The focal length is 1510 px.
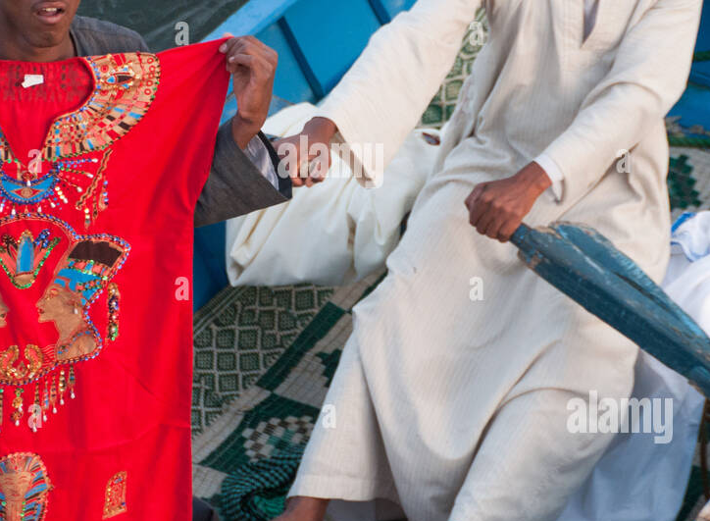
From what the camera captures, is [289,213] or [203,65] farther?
[289,213]

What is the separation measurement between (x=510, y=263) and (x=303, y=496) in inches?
35.7

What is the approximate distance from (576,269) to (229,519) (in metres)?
1.26

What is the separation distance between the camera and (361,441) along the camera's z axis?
166 inches

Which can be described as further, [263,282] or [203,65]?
[263,282]

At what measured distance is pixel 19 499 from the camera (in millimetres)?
3341

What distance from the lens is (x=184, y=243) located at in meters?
3.38

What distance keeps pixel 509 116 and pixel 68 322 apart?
5.70 feet

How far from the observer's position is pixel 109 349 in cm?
335

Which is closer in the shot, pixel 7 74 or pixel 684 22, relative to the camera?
pixel 7 74

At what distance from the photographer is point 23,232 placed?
3.25 meters

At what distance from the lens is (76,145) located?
3256mm

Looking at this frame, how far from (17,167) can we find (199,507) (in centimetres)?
93

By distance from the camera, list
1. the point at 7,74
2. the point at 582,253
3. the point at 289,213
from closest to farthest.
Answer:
the point at 7,74, the point at 582,253, the point at 289,213

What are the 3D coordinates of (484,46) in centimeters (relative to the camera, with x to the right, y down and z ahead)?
(39, -65, 455)

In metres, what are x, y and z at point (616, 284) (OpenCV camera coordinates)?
(0.66, 0.06, 3.84)

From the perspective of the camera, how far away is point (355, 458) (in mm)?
4182

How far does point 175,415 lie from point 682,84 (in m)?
1.86

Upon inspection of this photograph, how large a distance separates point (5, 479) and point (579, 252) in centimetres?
153

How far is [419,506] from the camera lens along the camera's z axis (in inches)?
165

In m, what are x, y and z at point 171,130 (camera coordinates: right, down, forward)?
(-0.41, -0.29, 3.32)

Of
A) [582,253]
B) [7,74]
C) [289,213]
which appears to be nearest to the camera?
[7,74]

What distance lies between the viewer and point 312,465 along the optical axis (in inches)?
163
